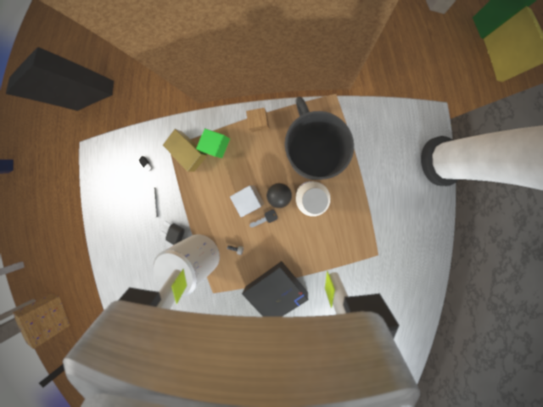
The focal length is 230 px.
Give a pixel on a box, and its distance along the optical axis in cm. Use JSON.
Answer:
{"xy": [276, 292], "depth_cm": 36.5}

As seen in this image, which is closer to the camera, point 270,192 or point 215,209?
point 270,192

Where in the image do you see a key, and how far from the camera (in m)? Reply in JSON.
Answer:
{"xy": [267, 217], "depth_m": 0.385}

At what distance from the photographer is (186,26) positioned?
1.677 ft

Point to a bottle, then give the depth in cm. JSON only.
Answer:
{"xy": [312, 198], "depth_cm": 26.0}

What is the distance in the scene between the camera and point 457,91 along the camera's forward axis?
1001mm

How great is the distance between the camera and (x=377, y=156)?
0.357 meters

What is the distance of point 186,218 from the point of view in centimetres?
40.7

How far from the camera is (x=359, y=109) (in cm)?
35.3

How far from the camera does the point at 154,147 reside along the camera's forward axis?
402 millimetres

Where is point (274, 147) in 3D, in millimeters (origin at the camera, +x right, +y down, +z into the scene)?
(5, -93, 376)

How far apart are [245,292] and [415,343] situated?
1.295 feet

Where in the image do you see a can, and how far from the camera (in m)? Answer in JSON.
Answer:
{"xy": [189, 258], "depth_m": 0.305}

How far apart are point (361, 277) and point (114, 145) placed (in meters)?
0.564

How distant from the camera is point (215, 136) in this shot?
0.348 m

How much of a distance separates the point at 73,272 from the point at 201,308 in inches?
77.63

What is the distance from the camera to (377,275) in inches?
14.83

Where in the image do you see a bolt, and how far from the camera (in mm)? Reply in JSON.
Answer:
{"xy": [237, 249], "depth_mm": 389}

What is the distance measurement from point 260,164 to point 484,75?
1.797 meters

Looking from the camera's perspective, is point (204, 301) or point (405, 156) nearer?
point (405, 156)

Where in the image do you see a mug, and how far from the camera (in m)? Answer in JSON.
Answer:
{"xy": [318, 143], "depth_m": 0.363}

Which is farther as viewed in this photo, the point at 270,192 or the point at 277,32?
the point at 277,32

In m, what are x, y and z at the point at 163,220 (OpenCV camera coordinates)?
(-0.208, 0.032, 0.414)
